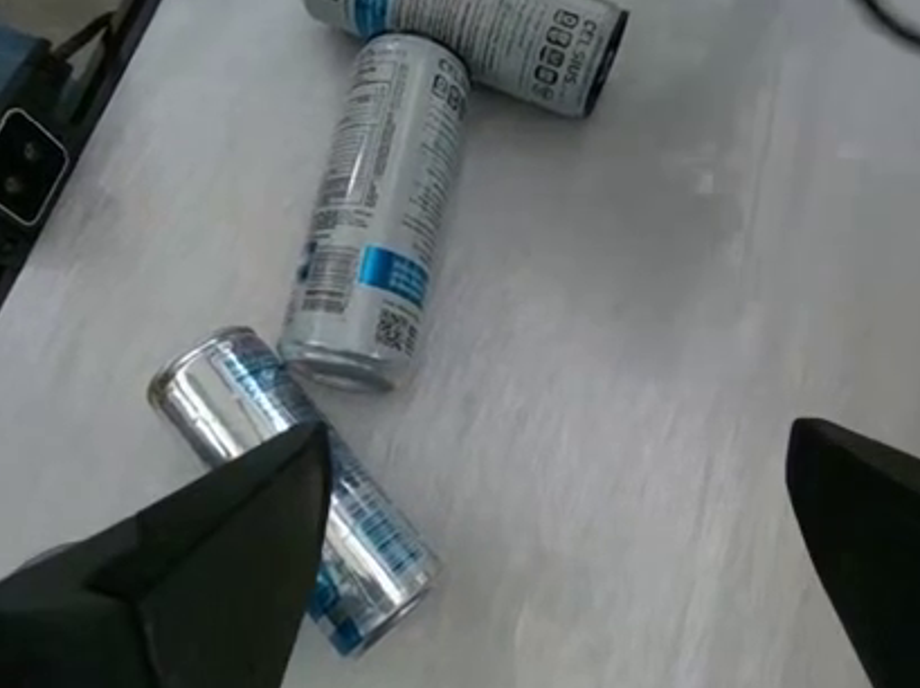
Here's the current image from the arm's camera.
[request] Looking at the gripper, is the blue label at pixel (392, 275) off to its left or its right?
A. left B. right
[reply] A
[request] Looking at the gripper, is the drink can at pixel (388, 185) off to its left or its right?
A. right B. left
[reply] B
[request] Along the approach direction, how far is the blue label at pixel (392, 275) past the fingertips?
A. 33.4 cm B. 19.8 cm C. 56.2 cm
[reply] B
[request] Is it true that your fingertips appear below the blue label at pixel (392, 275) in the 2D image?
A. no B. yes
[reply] B
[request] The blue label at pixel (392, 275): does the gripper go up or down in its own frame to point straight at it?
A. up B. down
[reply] B
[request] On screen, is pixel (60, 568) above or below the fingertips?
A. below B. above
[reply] A
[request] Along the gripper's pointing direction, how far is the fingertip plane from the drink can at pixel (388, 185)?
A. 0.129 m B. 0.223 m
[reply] B
